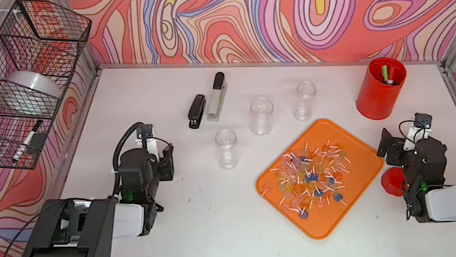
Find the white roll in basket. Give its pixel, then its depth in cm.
(22, 92), 71.1 cm
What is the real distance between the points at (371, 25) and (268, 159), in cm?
53.1
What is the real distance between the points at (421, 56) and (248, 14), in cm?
60.8
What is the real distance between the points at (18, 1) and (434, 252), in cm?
108.9
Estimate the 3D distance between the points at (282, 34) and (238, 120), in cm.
31.5
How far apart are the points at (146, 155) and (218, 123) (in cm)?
35.7
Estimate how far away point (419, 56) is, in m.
1.260
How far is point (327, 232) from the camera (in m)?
0.880
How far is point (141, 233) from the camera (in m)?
0.684
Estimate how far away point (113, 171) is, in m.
0.713
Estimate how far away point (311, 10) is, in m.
1.119
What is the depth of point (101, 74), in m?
1.225
